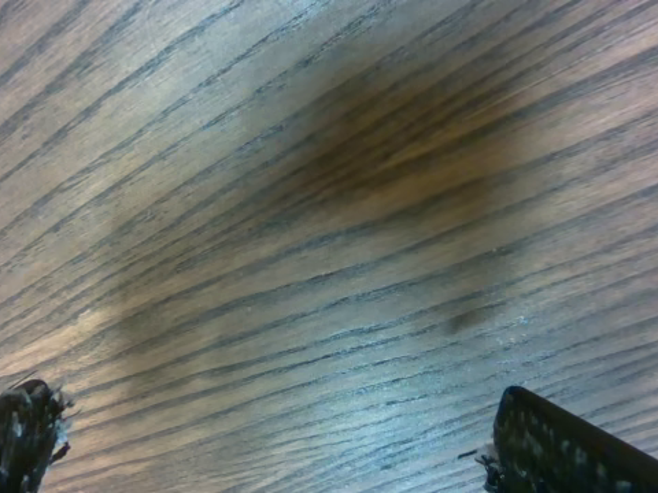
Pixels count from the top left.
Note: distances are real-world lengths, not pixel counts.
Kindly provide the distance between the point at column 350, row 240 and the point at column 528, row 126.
Approx. 4.6 cm

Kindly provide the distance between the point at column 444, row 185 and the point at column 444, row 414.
Approx. 6.5 cm

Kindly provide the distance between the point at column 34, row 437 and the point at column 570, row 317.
Approx. 12.2 cm

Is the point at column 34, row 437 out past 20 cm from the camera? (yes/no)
No

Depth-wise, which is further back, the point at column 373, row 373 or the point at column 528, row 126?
The point at column 373, row 373

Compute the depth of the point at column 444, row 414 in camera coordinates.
Approx. 12.7 cm

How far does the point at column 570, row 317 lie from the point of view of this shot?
Approx. 11.5 cm

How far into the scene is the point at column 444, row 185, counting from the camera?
Approx. 10.5 cm

